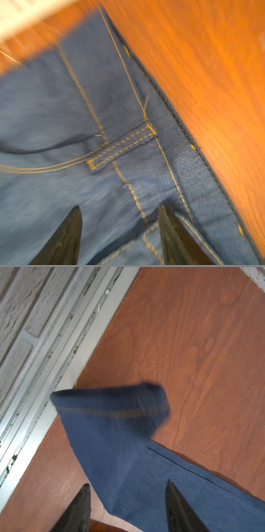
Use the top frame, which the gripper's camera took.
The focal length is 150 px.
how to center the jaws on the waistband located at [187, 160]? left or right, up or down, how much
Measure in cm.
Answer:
right by 5.9 cm, up by 0.6 cm
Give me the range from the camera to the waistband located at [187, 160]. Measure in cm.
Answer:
13.0 cm
